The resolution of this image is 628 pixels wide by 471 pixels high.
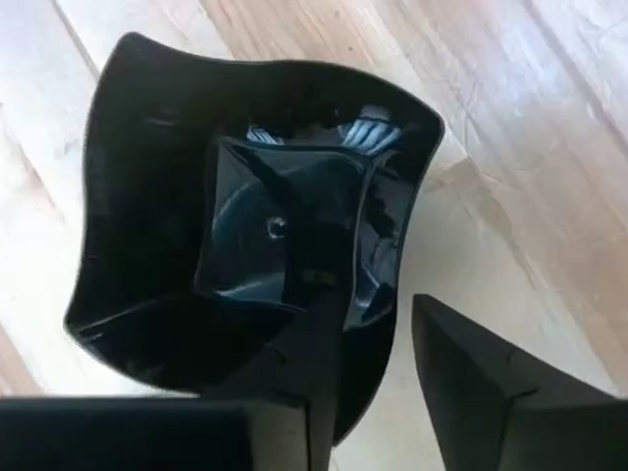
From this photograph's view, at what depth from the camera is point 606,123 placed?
0.11m

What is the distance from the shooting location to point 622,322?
0.11 meters

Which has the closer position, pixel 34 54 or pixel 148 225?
pixel 148 225

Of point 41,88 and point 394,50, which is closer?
point 394,50

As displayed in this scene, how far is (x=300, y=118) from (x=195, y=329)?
0.210 ft

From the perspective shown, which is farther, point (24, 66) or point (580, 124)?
point (24, 66)

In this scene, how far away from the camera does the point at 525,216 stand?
11.9 centimetres

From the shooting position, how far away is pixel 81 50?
16.2 centimetres

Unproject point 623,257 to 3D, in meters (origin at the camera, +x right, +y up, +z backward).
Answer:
(0.086, -0.006, -0.112)

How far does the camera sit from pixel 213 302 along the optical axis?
121 millimetres

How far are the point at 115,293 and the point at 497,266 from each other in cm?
10.8

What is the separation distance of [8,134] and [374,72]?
147mm

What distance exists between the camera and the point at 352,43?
13.1 cm

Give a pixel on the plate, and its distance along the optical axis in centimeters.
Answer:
(264, 223), 11.7 centimeters

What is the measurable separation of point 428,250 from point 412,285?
12mm

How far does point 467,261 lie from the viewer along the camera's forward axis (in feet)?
0.41

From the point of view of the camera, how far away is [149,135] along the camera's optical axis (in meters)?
0.12

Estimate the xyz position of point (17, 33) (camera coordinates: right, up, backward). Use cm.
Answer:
(-11.4, 7.8, -17.0)
